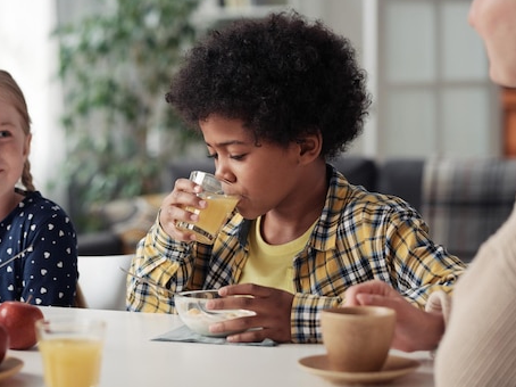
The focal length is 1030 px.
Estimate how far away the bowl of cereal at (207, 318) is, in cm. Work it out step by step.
Endpoints: (173, 297), (235, 332)
Actual size ≈ 11.0 cm
Size in pixels = √((235 - 173)² + (332 - 297)²) = 71 px
Depth = focal length × actual size / size in pixels = 1030 × 11.0 / 71 = 159.6 cm
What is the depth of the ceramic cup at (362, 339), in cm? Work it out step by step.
Endpoints: (320, 330), (394, 330)
Actual size ≈ 9.4 cm
Size in pixels = 394 - 320 = 74 px
Depth = focal length × actual size / size in pixels = 1030 × 9.4 / 74 = 130.8 cm
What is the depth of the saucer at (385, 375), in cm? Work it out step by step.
Endpoints: (298, 363), (420, 365)
Actual size ≈ 15.7 cm
Size in pixels = √((420 - 298)² + (365 - 363)²) = 122 px
Depth = focal length × actual size / size in pixels = 1030 × 15.7 / 122 = 132.5 cm
